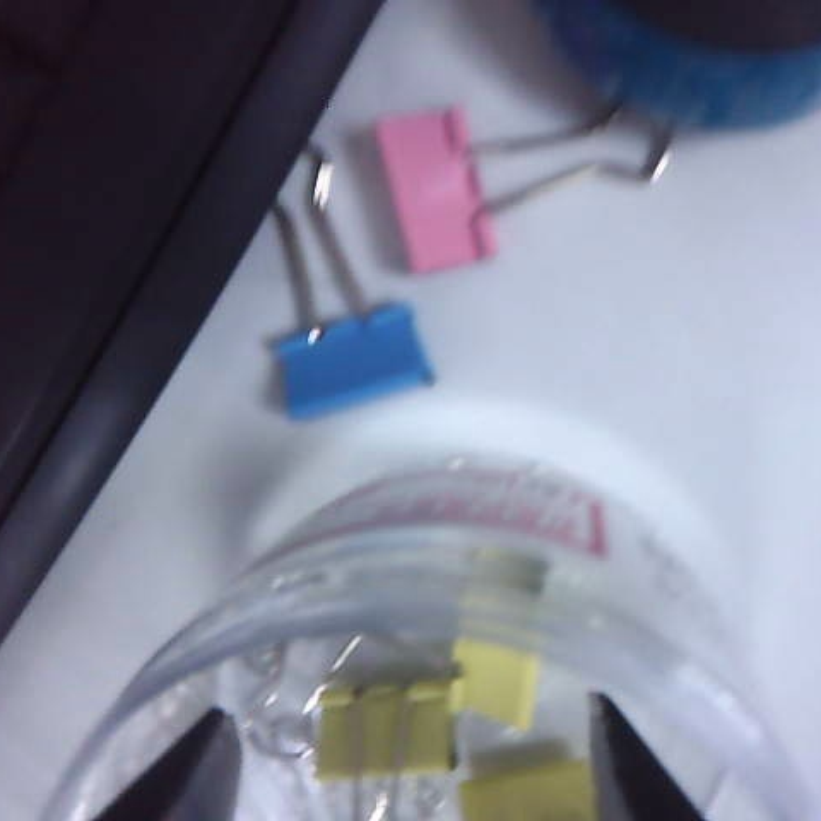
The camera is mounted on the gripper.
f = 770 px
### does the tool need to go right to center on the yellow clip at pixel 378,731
Nope

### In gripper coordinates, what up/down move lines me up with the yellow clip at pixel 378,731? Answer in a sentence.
The up/down offset of the yellow clip at pixel 378,731 from the tool axis, in the tool frame, is 1.6 inches down.

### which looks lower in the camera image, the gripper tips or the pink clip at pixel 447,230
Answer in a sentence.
The gripper tips are lower in the camera image.

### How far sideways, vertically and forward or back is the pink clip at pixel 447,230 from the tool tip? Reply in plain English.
0.1 inches to the right, 1.7 inches up and 2.4 inches forward from the fingertips.

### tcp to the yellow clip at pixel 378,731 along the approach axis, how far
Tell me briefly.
1.2 inches along the approach axis.

